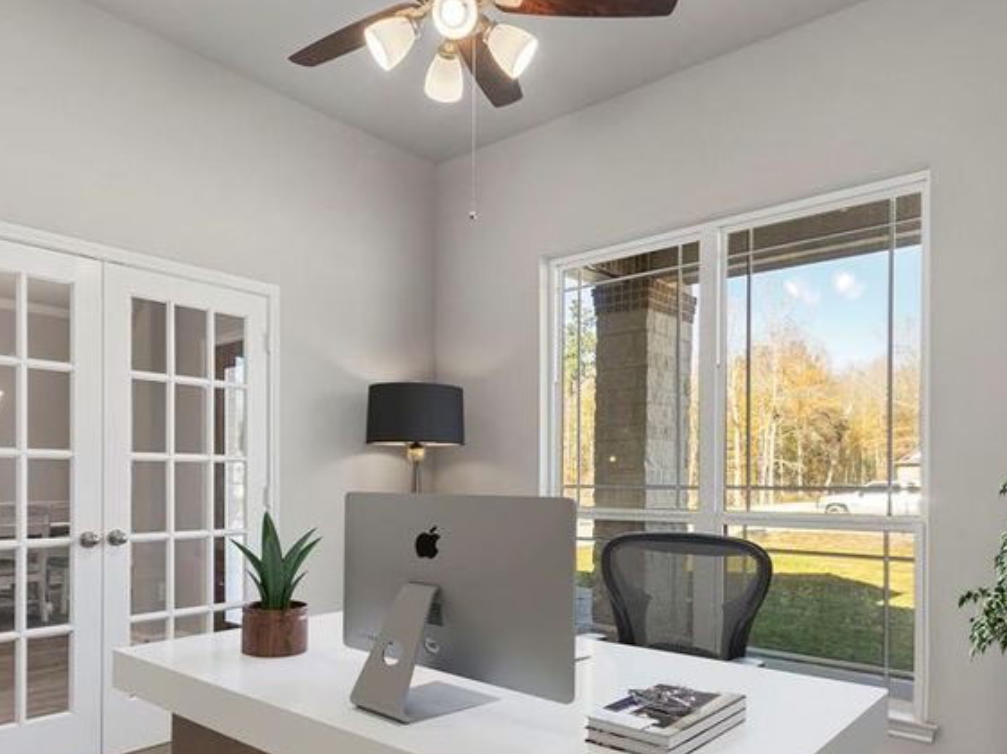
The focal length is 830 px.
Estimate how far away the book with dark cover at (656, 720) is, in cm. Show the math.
Edge pixels: (586, 728), (746, 700)
Real span ≈ 28.8 cm
Span in pixels = sqrt((746 - 586)^2 + (728 - 700)^2) = 162 px
Distance = focal length * real span / span in pixels = 830 * 28.8 / 162 = 147.6 cm
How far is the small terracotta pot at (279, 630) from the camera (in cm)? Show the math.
Edge pixels: (241, 629), (308, 629)
Real span ≈ 17.3 cm
Span in pixels = 308 - 241 = 67 px
Distance = focal length * real span / span in pixels = 830 * 17.3 / 67 = 214.3 cm
